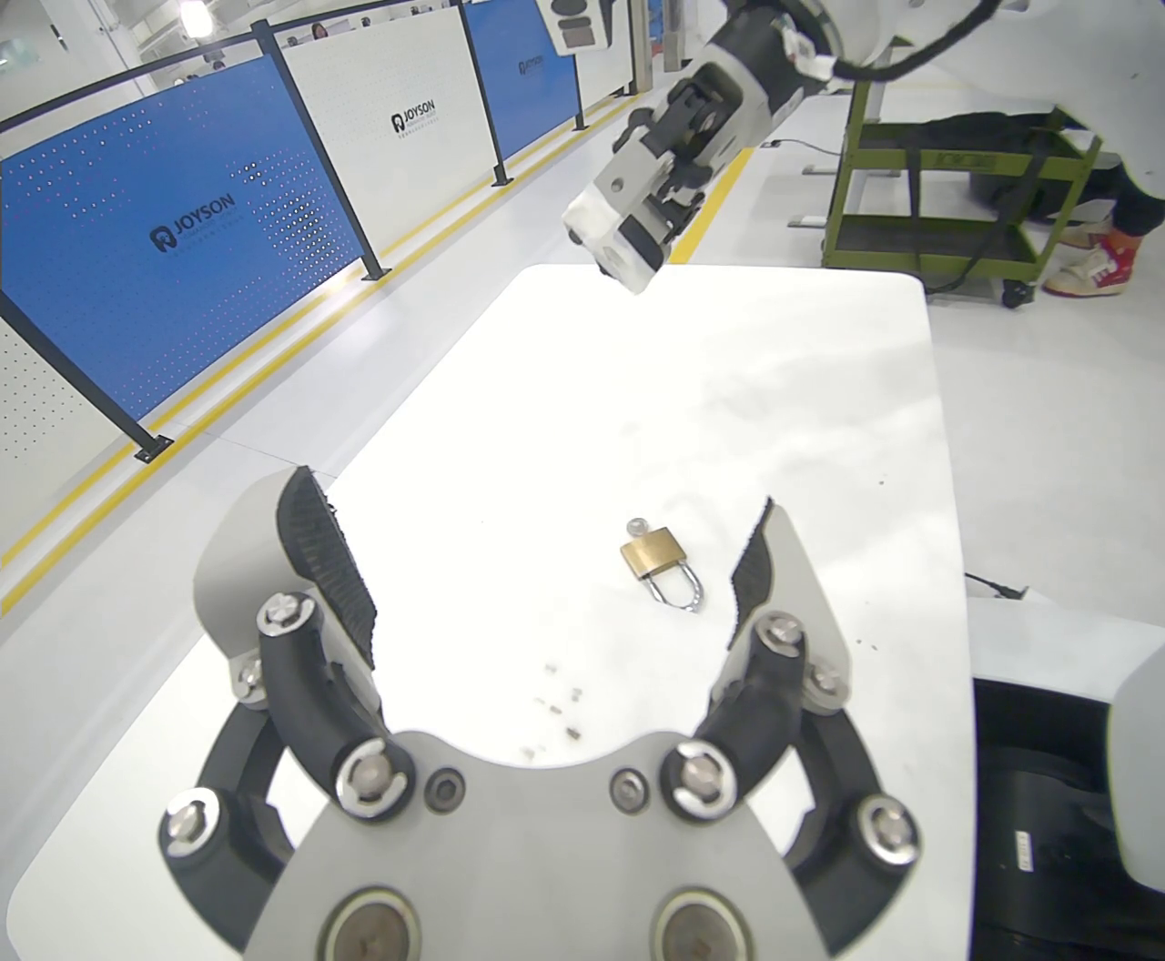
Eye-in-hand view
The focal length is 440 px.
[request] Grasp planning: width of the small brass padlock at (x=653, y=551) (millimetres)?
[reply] about 42 mm
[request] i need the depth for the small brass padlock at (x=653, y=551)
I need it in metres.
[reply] about 0.361 m
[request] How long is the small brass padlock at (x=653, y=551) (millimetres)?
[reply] about 94 mm
